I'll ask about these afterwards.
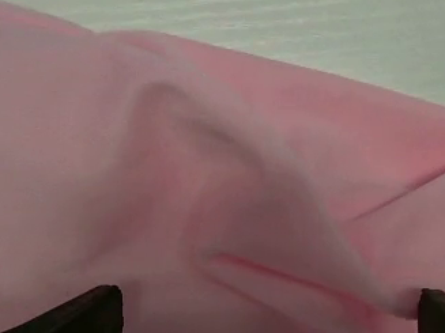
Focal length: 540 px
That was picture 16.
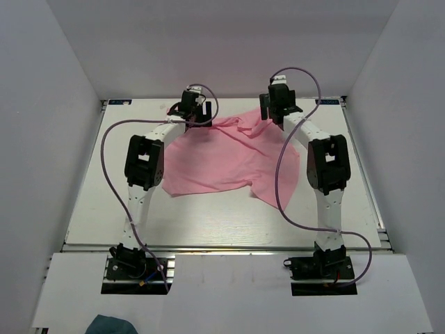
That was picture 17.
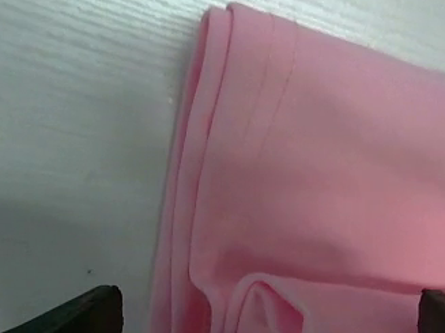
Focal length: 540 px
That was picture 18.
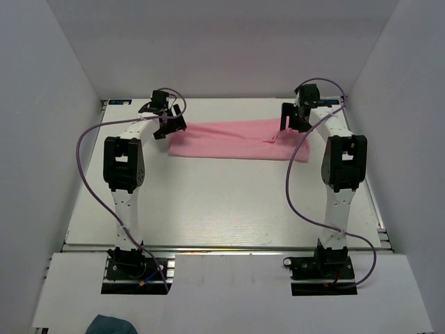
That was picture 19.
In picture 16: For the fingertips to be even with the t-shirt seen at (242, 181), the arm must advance 3.8 centimetres.
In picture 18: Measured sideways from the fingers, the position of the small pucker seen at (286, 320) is 0.5 centimetres to the right.
